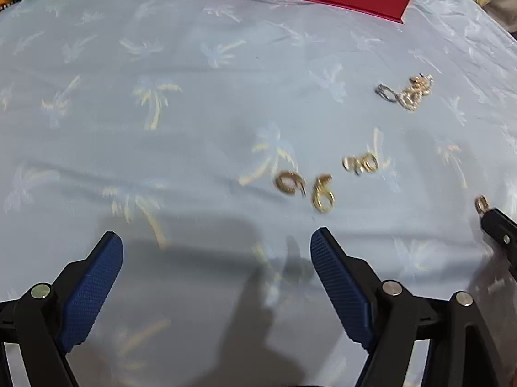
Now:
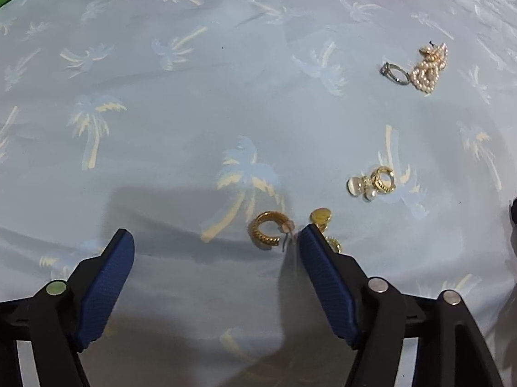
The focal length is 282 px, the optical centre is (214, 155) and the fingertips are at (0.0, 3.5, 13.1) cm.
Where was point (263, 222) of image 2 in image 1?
[283, 178]
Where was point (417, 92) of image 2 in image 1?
[402, 109]
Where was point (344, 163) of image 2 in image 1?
[341, 147]
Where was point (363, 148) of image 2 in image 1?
[355, 140]
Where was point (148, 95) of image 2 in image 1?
[199, 83]
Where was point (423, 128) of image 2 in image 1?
[404, 134]
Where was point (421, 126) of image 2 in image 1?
[402, 132]
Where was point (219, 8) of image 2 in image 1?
[254, 27]
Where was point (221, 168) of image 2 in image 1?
[254, 139]
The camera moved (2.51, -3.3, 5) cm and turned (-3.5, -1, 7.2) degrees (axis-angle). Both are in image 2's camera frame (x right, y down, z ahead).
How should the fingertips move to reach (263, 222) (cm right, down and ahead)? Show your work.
Match in image 1: (283, 178)
Lens distortion: small
Without the rotation = (283, 178) rotated by (3.5, 1, -7.2) degrees = (289, 152)
Shift in y = 152 - 222 = -70 px
Pixels from centre = 152 - 155 = -3 px
Depth = (focal length × move down - pixels from centre × move ahead) / shift = (282 × (-3.3) - (-3) × 5) / (-70) = (-930.6 - (-15)) / (-70) = -915.6 / (-70) = 13.1 cm
Right of the camera ≈ 2.4 cm
Down from the camera ≈ 3.2 cm
Offset = (right, down, depth) - fingertips = (2.4, 3.2, 13.1) - (0.0, 3.5, 13.1) = (2.4, -0.3, 0.0) cm
Between the fingers? maybe
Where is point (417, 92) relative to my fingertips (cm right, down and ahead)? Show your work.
Match in image 1: (402, 109)
Lens distortion: too large to triangulate
Estimated depth ≈ 15.9 cm
Right of the camera ≈ 14.5 cm
Down from the camera ≈ -4.5 cm
Offset = (right, down, depth) - fingertips = (14.5, -4.5, 15.9) - (0.0, 3.5, 13.1) = (14.5, -8.0, 2.8) cm
Between the fingers? no
